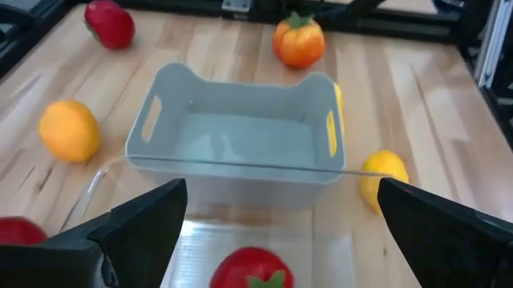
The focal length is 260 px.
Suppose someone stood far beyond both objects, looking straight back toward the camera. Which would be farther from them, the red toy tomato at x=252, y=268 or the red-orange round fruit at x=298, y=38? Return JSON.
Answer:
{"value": "the red toy tomato"}
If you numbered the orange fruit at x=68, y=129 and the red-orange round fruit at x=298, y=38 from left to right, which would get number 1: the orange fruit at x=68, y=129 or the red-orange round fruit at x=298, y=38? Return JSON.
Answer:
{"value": "the orange fruit"}
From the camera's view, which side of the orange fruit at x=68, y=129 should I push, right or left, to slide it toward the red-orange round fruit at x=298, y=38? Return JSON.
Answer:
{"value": "left"}
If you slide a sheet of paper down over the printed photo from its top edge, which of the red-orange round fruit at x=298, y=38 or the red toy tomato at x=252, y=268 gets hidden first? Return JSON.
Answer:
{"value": "the red-orange round fruit"}
